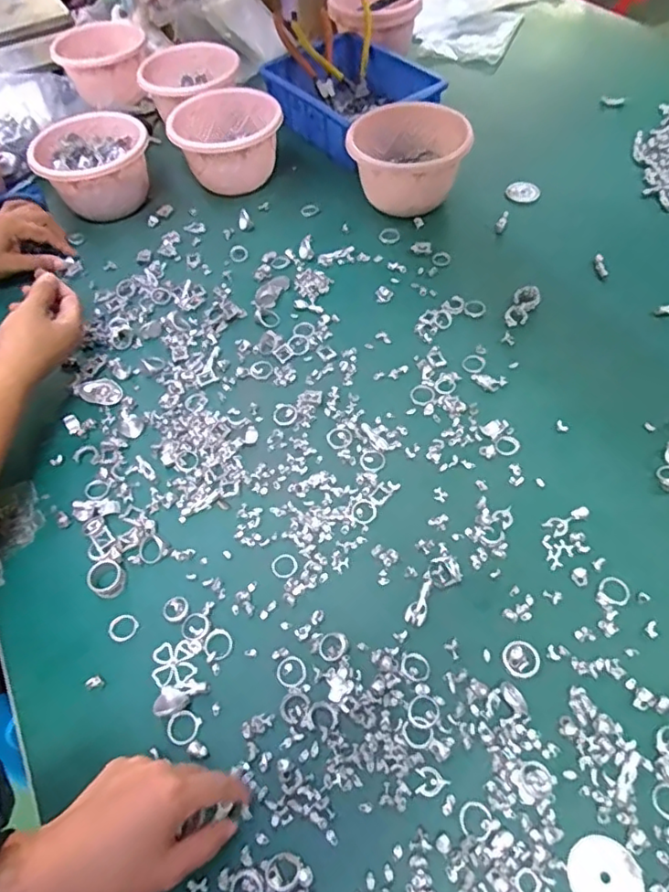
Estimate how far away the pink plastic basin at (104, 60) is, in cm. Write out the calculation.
Opposite edges: (50, 55), (146, 55)
True span ≈ 15.8 cm
Apparent span = 146 - 50 = 96 px
Focal length ≈ 570 px
Distance from the camera = focal length × true span / apparent span = 570 × 15.8 / 96 = 93.8 cm
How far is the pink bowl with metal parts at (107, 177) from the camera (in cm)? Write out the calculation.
Opposite edges: (28, 163), (147, 164)
True span ≈ 16.1 cm
Apparent span = √((147 - 28)² + (164 - 163)²) = 119 px
Distance from the camera = focal length × true span / apparent span = 570 × 16.1 / 119 = 77.1 cm
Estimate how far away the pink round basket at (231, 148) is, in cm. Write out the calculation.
Opposite edges: (165, 123), (283, 123)
True span ≈ 16.0 cm
Apparent span = 283 - 165 = 118 px
Distance from the camera = focal length × true span / apparent span = 570 × 16.0 / 118 = 77.3 cm
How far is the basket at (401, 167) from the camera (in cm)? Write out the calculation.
Opposite edges: (345, 142), (473, 142)
True span ≈ 16.3 cm
Apparent span = 473 - 345 = 128 px
Distance from the camera = focal length × true span / apparent span = 570 × 16.3 / 128 = 72.6 cm
